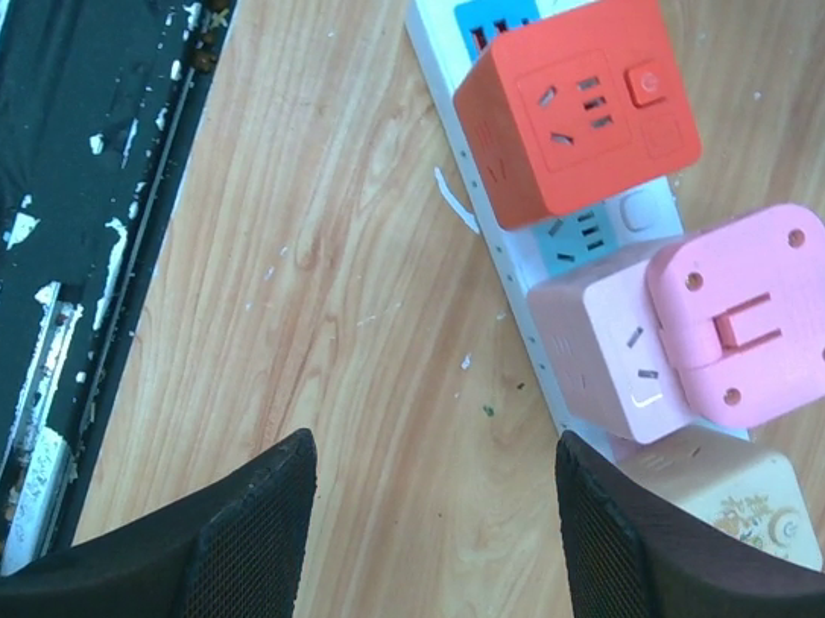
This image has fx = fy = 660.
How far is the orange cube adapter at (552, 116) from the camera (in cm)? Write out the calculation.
Physical size ~ 7.6 cm
Edges: (469, 145), (679, 74)
Apparent size = sqrt((679 - 469)**2 + (145 - 74)**2) = 222 px
Distance = focal length * physical size / apparent size = 660 * 7.6 / 222 = 22.6 cm
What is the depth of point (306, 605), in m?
0.293
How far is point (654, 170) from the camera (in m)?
0.214
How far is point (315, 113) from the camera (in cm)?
27.4
